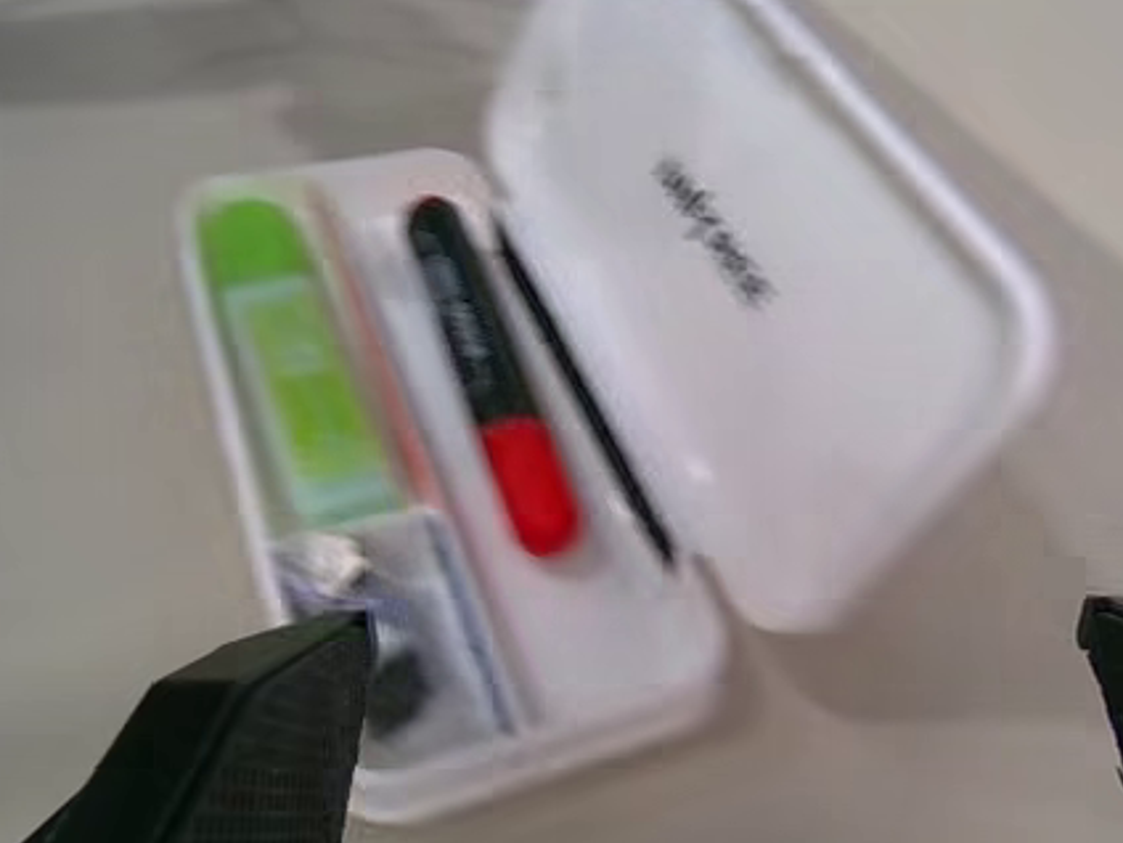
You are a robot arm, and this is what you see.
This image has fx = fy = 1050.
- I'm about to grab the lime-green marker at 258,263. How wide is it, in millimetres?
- around 25 millimetres
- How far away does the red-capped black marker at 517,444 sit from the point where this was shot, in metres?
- around 0.248 metres
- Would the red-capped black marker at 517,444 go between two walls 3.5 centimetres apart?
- yep
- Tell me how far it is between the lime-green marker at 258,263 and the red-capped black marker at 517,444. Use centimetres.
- around 9.0 centimetres
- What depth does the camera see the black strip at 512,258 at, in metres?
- around 0.298 metres
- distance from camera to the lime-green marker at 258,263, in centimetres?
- around 27.2 centimetres
